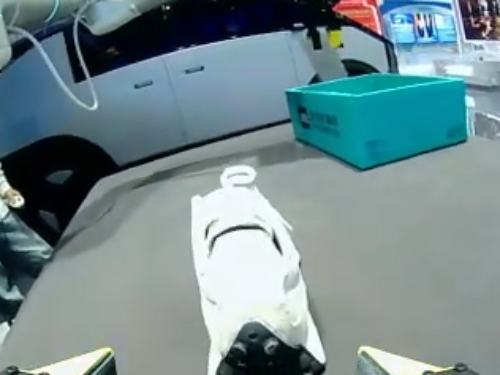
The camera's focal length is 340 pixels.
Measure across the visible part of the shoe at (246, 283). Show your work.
Physical span ~ 6.7 cm
Edges: (200, 289), (300, 277)
Apparent span = sqrt((300 - 200)**2 + (289 - 277)**2) = 101 px
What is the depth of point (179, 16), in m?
2.337
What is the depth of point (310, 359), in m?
0.227
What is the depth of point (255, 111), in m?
2.707
